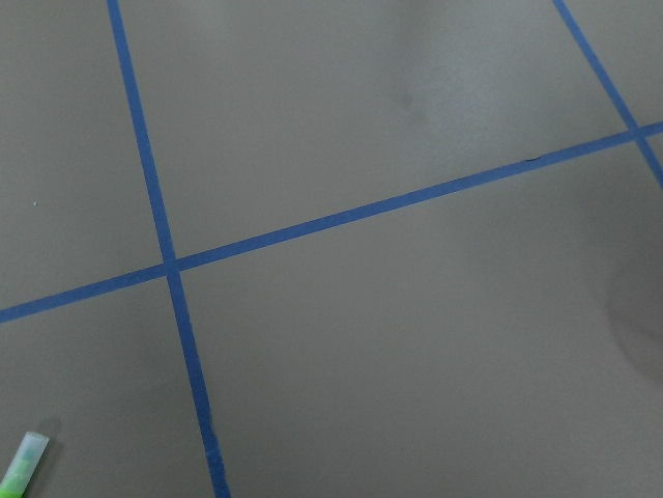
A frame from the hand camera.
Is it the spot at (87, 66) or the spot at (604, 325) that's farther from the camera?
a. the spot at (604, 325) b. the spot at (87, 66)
b
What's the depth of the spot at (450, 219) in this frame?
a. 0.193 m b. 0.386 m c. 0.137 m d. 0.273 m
b
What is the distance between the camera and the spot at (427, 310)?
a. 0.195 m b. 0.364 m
b
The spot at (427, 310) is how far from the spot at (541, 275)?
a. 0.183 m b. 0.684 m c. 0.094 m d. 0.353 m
c
